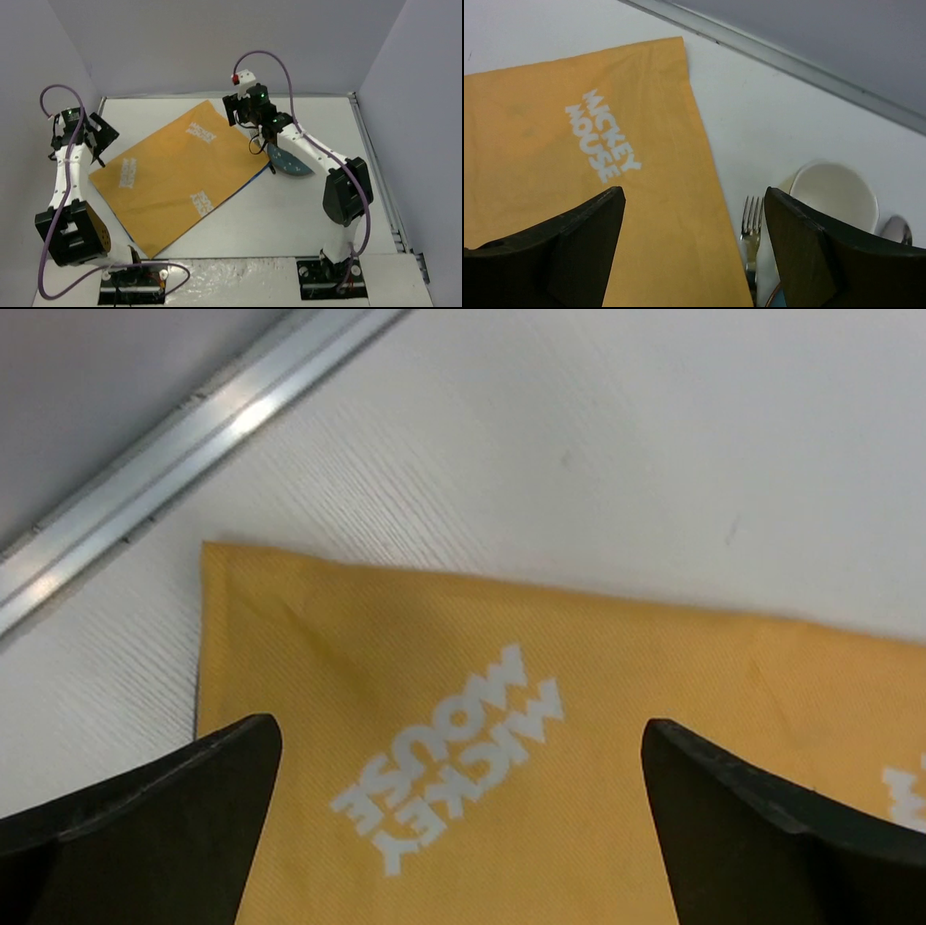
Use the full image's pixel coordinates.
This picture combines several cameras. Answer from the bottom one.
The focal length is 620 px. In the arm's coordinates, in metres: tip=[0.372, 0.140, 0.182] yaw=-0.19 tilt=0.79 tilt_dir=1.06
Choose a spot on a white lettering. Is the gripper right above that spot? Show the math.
White lettering: pixel (460, 786)
Where the gripper would land: (373, 649)
Offset right in the picture: about 0.044 m
Offset up in the picture: about -0.075 m
Picture right, in the arm's axes = (cos(yaw), sin(yaw)) = (cos(-0.19), sin(-0.19)) = (0.982, -0.189)
Picture up, in the arm's axes = (-sin(yaw), cos(yaw)) = (0.189, 0.982)
Move = offset right * picture right + offset up * picture up = 0.044 * (0.982, -0.189) + (-0.075) * (0.189, 0.982) = (0.029, -0.082) m
Target = tip + move = (0.372, 0.140) + (0.029, -0.082) = (0.401, 0.058) m
Distance to move = sqrt(0.029^2 + (-0.082)^2) = 0.087 m
Lined up (within 0.02 m)? 0.087 >= 0.02, so no
